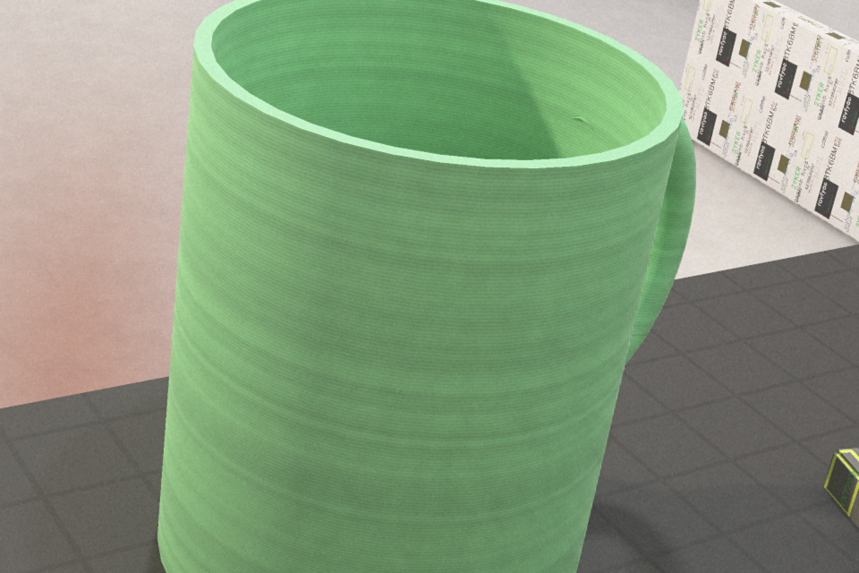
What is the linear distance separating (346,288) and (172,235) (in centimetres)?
202.7

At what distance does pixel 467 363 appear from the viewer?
26.3cm

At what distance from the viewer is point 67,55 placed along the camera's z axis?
2809mm

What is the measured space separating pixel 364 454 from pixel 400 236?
4.2 centimetres

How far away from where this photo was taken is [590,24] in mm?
3395

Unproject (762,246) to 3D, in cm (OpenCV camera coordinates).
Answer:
(53.3, -6.4, 250.6)

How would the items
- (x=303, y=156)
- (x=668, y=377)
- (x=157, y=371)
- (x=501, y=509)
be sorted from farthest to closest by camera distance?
(x=157, y=371) → (x=668, y=377) → (x=501, y=509) → (x=303, y=156)

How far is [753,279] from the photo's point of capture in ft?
1.549

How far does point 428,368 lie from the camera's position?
262mm

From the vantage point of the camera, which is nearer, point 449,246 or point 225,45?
point 449,246

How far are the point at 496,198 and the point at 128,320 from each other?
5.980ft

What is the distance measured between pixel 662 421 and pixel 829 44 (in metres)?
2.288

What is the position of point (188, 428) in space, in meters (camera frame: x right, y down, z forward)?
(-0.045, 0.027, 0.293)

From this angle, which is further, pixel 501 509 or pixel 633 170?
pixel 501 509

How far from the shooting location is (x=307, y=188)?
252 mm

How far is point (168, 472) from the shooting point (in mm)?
307

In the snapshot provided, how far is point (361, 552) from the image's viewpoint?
0.920 feet

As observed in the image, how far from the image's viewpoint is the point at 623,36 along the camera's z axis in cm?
335.6

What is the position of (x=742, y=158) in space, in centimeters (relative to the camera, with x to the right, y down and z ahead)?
(55.3, -22.5, 276.8)

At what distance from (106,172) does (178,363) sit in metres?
2.167

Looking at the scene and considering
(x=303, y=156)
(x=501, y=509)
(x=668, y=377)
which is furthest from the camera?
(x=668, y=377)

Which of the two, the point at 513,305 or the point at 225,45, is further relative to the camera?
the point at 225,45

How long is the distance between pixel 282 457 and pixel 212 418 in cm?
1.7
